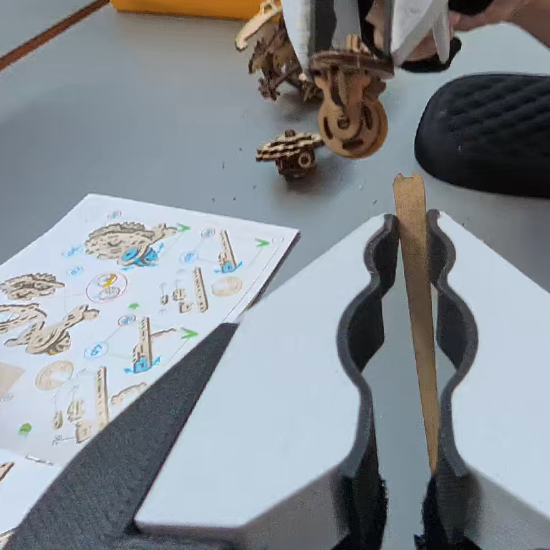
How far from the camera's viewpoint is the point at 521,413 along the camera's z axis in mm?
72

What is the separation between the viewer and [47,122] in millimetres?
462

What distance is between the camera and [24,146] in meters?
0.439

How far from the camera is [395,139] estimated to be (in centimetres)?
36.6

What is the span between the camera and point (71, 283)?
0.319 m

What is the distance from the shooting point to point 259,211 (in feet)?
1.108

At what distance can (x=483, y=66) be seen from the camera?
1.379 feet

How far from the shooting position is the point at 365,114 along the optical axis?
0.513 ft
